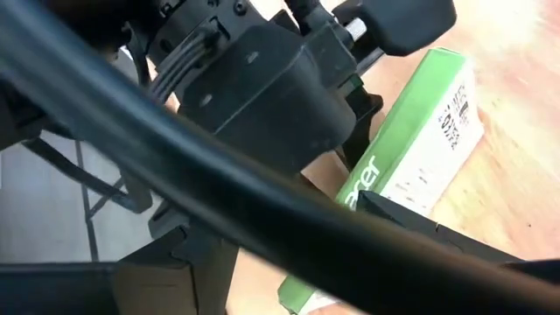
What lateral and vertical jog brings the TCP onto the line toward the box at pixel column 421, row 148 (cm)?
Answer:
I'd say 4.8 centimeters right and 1.8 centimeters up.
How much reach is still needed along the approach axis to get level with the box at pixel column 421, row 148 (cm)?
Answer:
1.6 centimeters.
